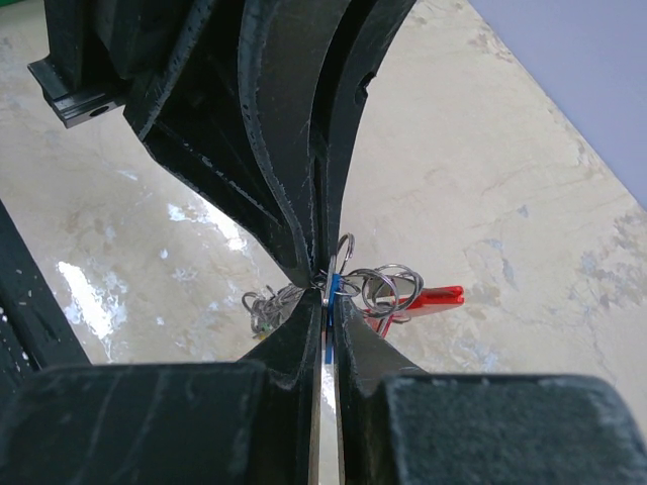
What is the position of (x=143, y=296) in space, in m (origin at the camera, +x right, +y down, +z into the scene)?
(-0.193, 0.049, 0.404)

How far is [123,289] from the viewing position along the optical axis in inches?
15.86

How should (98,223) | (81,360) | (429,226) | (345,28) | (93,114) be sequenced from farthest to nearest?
1. (429,226)
2. (98,223)
3. (81,360)
4. (93,114)
5. (345,28)

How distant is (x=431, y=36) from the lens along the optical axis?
596 mm

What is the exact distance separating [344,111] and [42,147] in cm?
45.7

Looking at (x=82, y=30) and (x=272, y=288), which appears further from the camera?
(x=272, y=288)

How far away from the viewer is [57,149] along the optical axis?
17.02 inches

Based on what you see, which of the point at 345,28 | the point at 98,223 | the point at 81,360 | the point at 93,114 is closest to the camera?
the point at 345,28

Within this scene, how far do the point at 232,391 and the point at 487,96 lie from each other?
0.644 m

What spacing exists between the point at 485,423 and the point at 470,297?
475 millimetres

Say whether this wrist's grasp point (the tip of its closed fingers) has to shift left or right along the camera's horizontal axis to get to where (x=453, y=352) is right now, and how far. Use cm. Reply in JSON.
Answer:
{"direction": "right", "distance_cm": 14.0}

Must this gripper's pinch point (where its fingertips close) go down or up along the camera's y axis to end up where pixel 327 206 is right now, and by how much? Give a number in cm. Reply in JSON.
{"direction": "up", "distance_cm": 3.2}

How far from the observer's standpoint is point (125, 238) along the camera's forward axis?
41.8 cm

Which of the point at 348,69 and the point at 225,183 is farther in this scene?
the point at 225,183

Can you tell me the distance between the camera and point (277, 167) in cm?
10.2

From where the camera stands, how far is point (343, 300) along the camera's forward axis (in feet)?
0.416

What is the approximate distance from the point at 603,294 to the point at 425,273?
0.251m

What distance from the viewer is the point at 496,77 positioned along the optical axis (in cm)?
59.8

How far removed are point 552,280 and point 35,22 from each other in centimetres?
71.2

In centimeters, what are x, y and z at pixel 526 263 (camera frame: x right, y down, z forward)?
(25.0, 1.9, 50.8)

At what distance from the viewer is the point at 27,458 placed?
0.096ft

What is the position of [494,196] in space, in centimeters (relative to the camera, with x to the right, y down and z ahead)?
(21.8, -7.0, 53.0)

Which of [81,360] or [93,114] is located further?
[81,360]

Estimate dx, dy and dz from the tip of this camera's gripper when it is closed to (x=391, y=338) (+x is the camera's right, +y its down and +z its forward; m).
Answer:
(0.068, 0.083, 0.293)

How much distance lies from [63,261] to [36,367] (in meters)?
0.103

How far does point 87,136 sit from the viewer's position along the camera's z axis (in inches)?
17.44

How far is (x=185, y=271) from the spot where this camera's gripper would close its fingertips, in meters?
0.311
